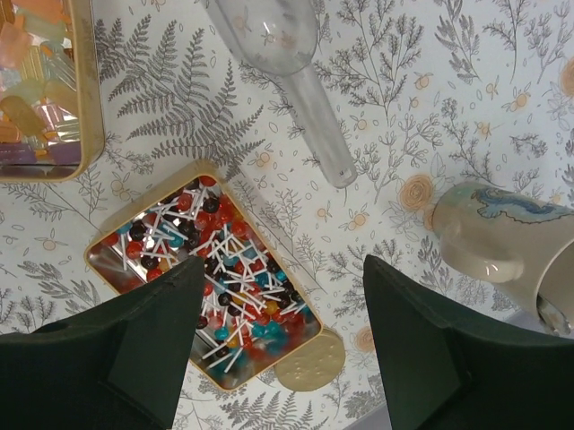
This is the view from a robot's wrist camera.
[request] Report the point-to-point distance between the surface at column 245, row 401 and the surface at column 386, row 249. [centimetres] No need to be exact. Leave out the unit.
[reply] 24
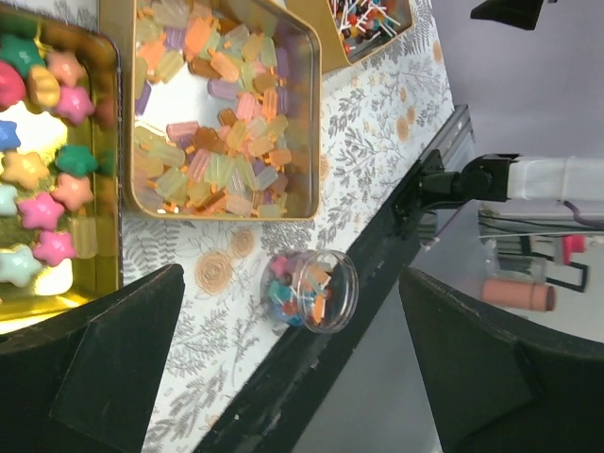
[request] Report the point-to-point distance between the surface at column 242, row 249 and the surface at column 505, row 150. [centimetres] No need to be exact. Leave out the unit.
[reply] 71
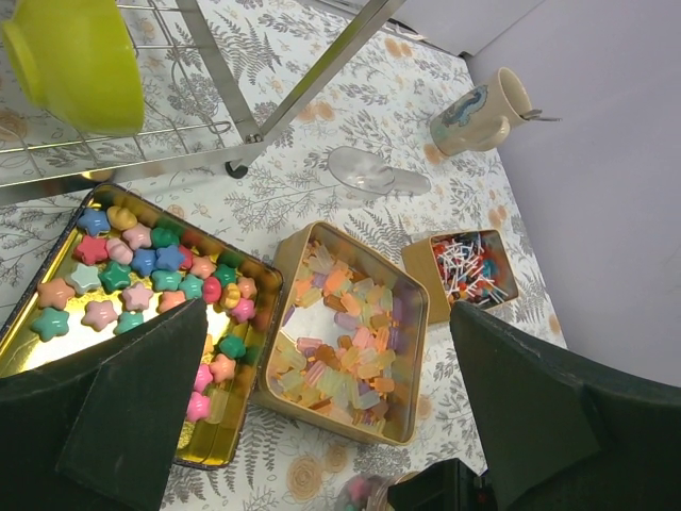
[request] Report the point-to-point distance between the surface at column 63, row 115 and the surface at column 509, row 250. [centimetres] No need to be exact. Leave out the unit.
[reply] 71
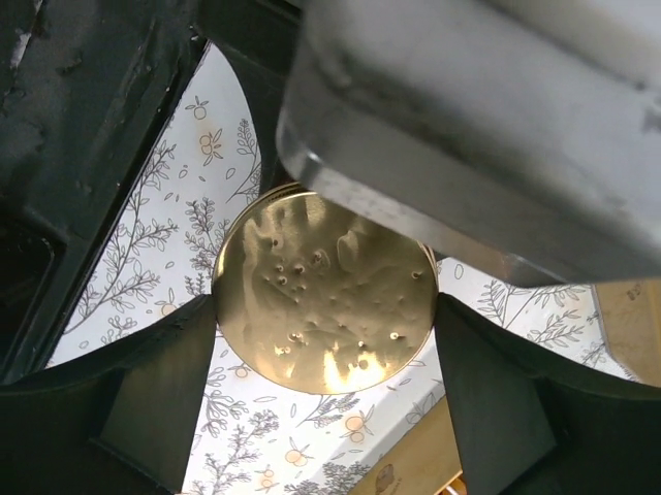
[request] Report the point-to-point distance between the surface at column 50, row 27 and the surface at column 262, row 299. [centimetres] No need to be exact. Leave out the unit.
[reply] 16
